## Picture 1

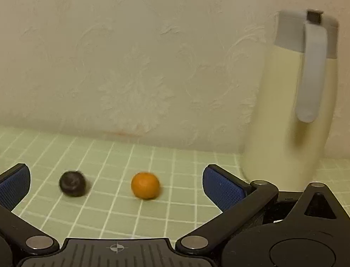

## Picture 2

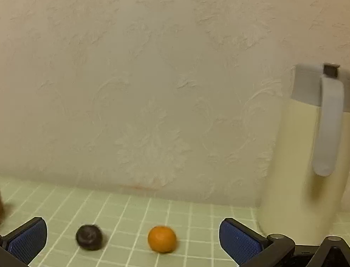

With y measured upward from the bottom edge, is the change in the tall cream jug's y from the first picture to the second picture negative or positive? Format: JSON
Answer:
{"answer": "negative"}
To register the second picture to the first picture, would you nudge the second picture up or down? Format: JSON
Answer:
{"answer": "up"}
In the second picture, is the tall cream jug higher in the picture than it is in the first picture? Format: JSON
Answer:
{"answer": "no"}
